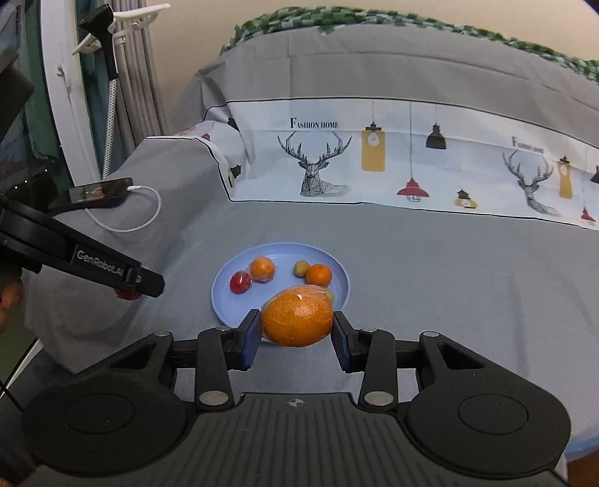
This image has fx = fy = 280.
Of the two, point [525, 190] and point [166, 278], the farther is point [525, 190].
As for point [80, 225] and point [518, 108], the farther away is point [518, 108].
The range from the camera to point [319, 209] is 62.3 cm.
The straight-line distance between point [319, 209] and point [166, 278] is 35.5 cm.
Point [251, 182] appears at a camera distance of 72.3 cm.
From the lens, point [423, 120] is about 61.4 cm away.
